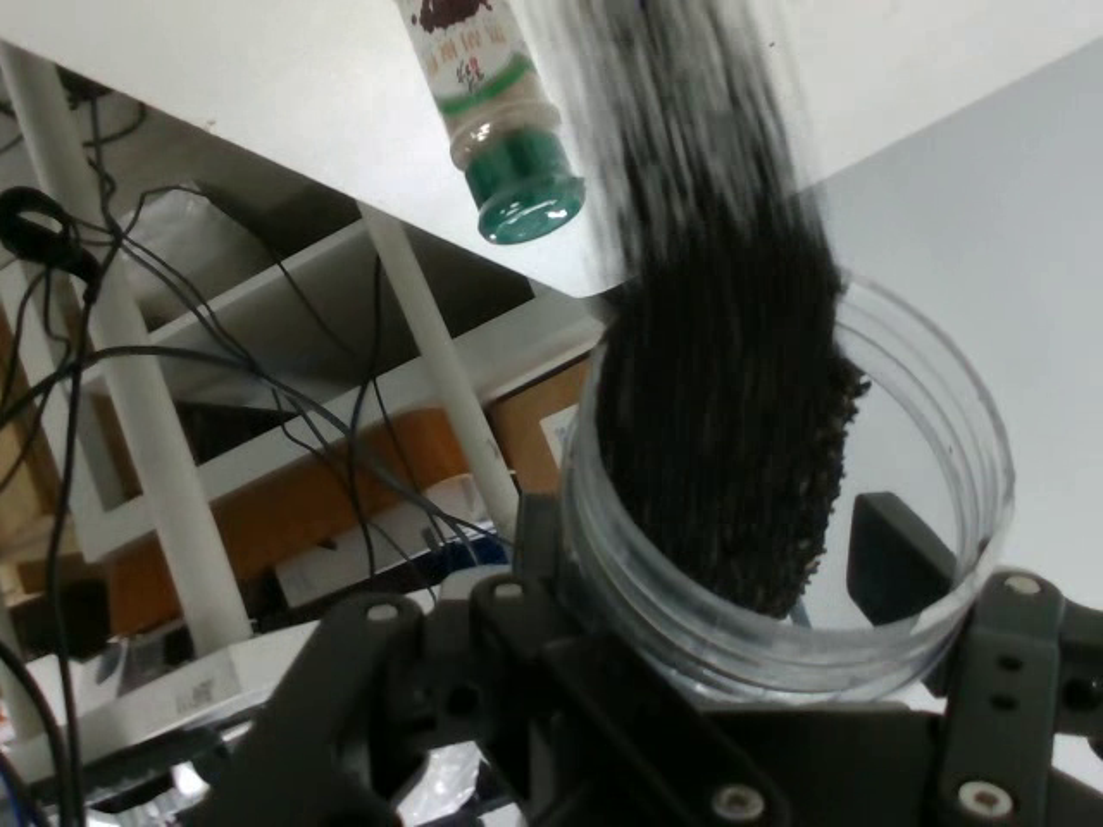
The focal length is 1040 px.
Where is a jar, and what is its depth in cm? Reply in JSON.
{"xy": [500, 116], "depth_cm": 32.7}
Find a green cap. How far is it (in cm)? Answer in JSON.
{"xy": [526, 190], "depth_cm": 32.2}
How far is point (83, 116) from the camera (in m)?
1.19
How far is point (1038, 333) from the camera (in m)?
0.94
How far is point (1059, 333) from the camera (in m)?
0.93
